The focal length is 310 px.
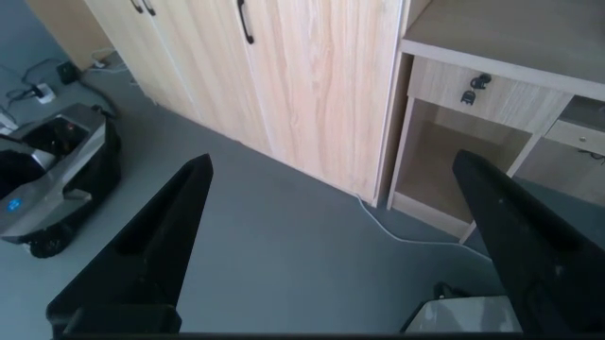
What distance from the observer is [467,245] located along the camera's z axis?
100.9 centimetres

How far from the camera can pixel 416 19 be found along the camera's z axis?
2.068 feet

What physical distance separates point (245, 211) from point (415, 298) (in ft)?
2.084

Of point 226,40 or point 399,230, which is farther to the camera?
point 399,230

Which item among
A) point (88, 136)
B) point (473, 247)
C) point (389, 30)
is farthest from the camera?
point (88, 136)

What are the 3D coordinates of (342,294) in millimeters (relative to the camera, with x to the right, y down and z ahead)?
(118, 362, 961)

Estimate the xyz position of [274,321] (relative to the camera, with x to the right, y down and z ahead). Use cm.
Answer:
(-8.6, 43.4, 93.4)

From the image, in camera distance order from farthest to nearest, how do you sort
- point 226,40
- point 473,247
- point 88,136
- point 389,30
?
1. point 88,136
2. point 473,247
3. point 226,40
4. point 389,30

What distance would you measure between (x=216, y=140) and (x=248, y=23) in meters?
0.695

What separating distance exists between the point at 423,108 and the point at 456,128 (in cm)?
38.6

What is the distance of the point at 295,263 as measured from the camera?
1029 millimetres

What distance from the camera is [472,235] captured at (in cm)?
101.7

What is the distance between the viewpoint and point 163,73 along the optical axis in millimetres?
1196

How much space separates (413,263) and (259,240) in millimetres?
509

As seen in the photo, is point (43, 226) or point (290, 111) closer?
point (290, 111)

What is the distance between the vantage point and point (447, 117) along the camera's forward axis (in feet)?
3.583

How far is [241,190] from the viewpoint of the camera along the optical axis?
1220 mm

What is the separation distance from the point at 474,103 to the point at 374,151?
0.289 metres

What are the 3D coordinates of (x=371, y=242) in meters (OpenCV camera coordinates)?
(0.225, 0.222, 1.045)

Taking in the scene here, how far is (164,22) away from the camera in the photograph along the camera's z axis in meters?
0.962

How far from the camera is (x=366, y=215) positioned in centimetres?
110.4

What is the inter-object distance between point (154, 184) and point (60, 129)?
407 mm

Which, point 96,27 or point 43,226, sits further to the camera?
point 96,27
